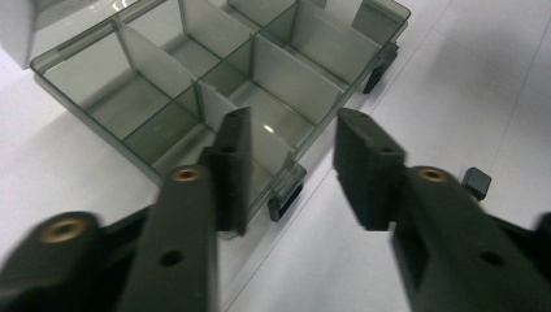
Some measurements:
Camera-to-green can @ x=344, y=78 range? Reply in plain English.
I don't see a green can.
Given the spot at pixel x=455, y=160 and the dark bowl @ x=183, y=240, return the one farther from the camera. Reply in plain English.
I don't see a dark bowl.
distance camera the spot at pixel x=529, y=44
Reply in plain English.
Maybe 272 mm.
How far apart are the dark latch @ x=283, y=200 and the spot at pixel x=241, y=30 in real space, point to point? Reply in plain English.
approx 106 mm
